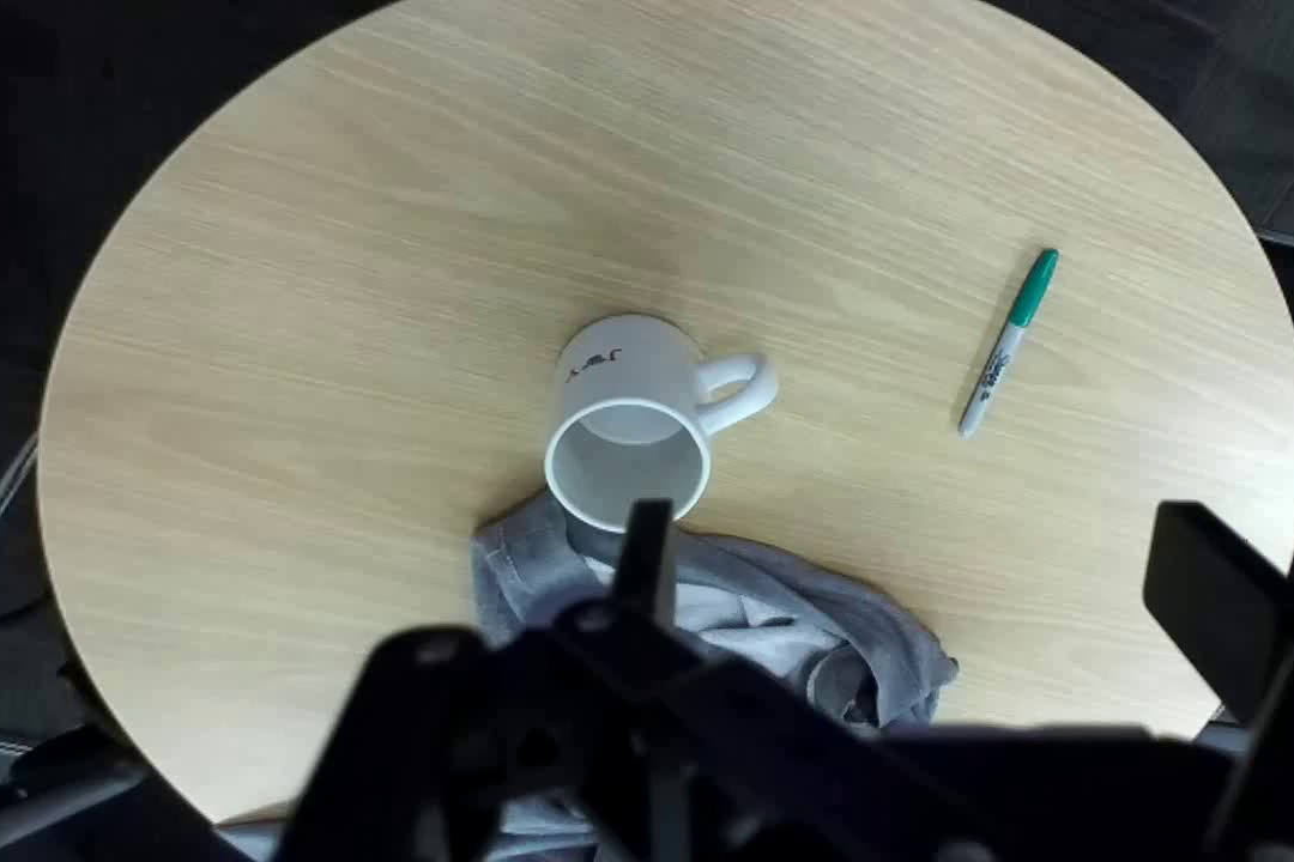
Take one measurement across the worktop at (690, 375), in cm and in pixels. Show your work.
Actual span ≈ 81.2 cm
Edges: (41, 433), (1290, 323)
Apparent span = √((1290 - 41)² + (433 - 323)²) = 1254 px
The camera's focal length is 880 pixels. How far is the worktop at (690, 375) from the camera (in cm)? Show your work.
Distance from the camera = focal length · actual span / apparent span = 880 · 81.2 / 1254 = 57.0 cm
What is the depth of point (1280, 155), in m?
1.28
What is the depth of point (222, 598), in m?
0.64
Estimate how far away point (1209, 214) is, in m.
0.54
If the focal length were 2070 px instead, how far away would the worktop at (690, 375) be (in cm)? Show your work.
Distance from the camera = focal length · actual span / apparent span = 2070 · 81.2 / 1254 = 134.0 cm
